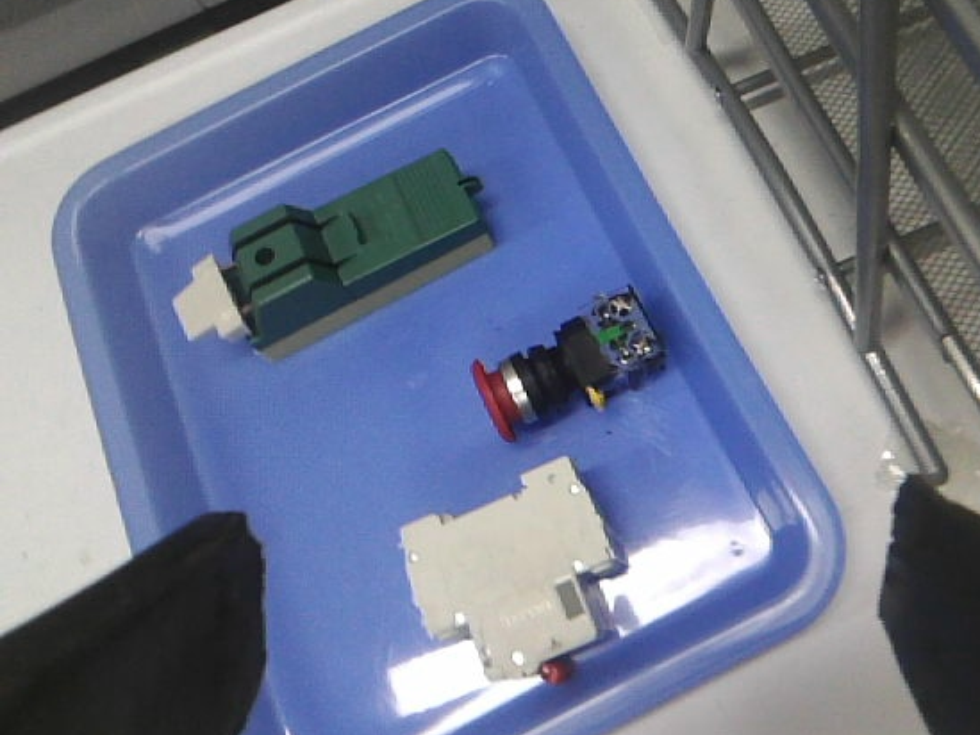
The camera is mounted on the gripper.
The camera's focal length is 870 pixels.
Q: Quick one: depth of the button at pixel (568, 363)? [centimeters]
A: 35.5
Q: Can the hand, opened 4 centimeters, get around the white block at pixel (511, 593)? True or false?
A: false
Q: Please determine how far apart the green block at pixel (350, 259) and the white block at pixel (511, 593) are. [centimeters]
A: 16.2
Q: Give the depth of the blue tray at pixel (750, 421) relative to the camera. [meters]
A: 0.336
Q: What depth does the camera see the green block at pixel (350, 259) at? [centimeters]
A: 38.3
